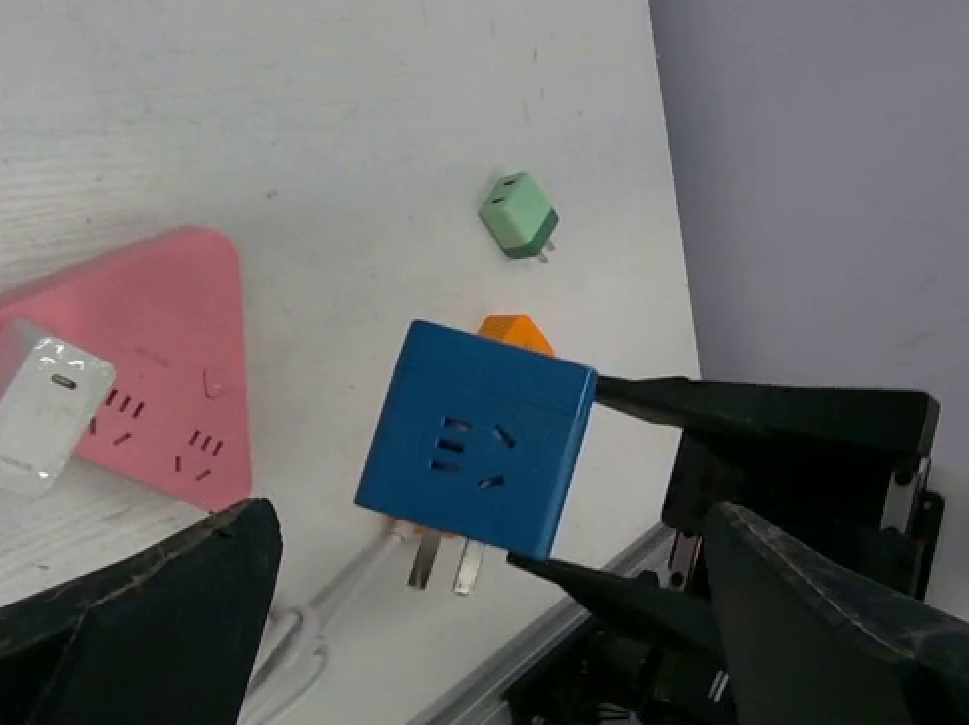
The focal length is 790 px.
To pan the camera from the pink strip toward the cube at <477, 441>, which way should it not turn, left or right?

Left

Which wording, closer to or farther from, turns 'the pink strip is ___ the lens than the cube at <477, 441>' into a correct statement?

Farther from

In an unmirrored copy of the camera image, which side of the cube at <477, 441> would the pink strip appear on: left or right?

Left

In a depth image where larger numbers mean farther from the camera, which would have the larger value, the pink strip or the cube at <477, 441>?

The pink strip

